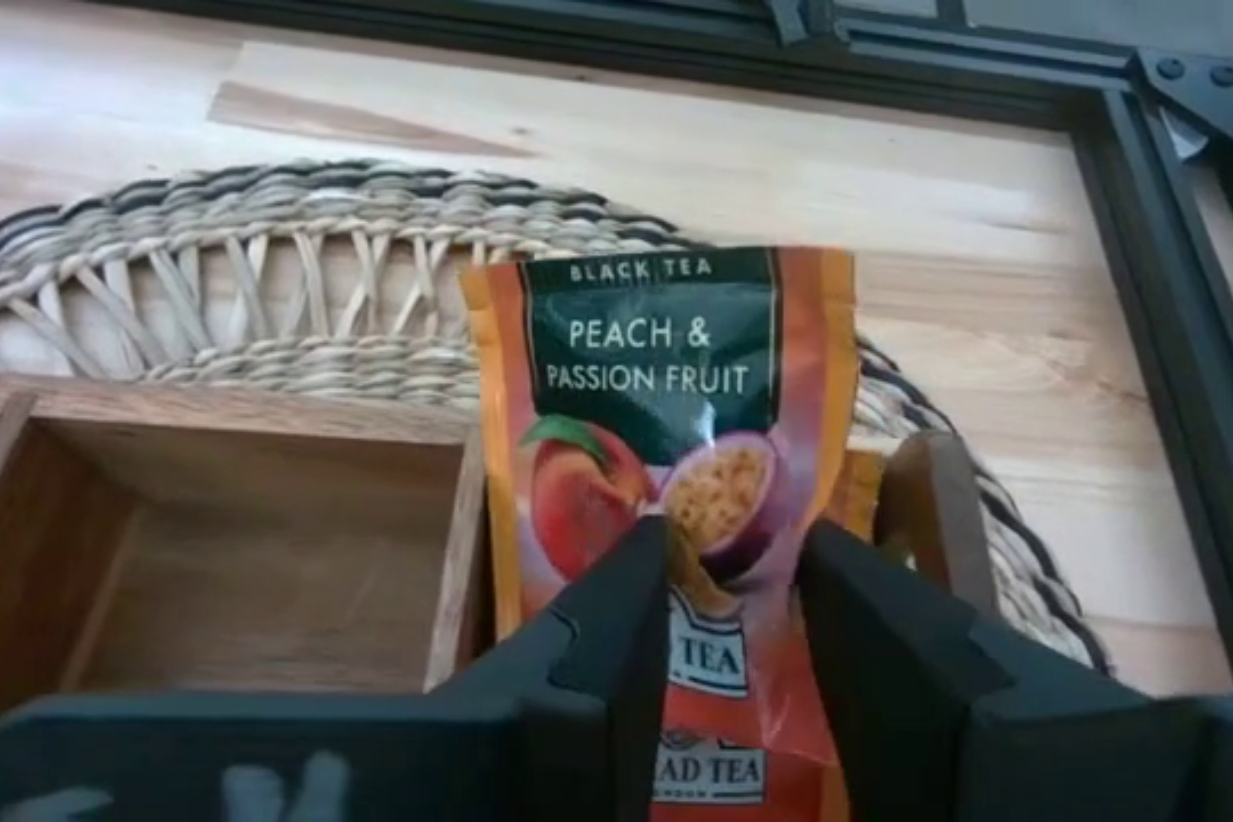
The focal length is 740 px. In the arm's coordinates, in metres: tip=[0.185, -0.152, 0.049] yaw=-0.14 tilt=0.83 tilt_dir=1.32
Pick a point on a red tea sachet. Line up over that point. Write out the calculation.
Red tea sachet: pixel (663, 391)
Going straight down, the gripper lands at: (736, 541)
Offset right in the picture ≈ -0.012 m
Offset up in the picture ≈ 0.020 m
Picture right, in the arm's axes = (cos(yaw), sin(yaw)) = (cos(-0.14), sin(-0.14)) = (0.990, -0.140)
Picture up, in the arm's axes = (-sin(yaw), cos(yaw)) = (0.140, 0.990)
Move = offset right × picture right + offset up × picture up = -0.012 × (0.990, -0.140) + 0.020 × (0.140, 0.990) = (-0.009, 0.021) m
New position = tip + move = (0.185, -0.152) + (-0.009, 0.021) = (0.176, -0.131) m
Length of the move = √((-0.009)² + 0.021²) = 0.023 m
Lined up already (within 0.02 m)? 0.023 ≥ 0.02, so no
